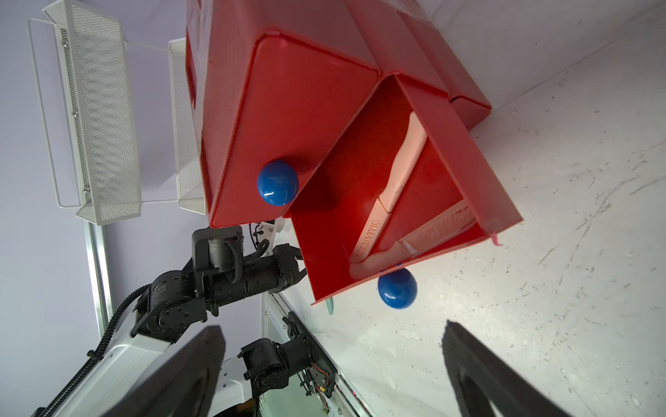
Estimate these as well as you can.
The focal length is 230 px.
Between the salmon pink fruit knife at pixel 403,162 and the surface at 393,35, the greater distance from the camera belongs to the salmon pink fruit knife at pixel 403,162.
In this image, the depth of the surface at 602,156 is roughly 16.8 cm.
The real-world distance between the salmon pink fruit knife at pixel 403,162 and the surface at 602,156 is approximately 13.7 cm.
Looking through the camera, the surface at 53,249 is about 49.0 cm away.
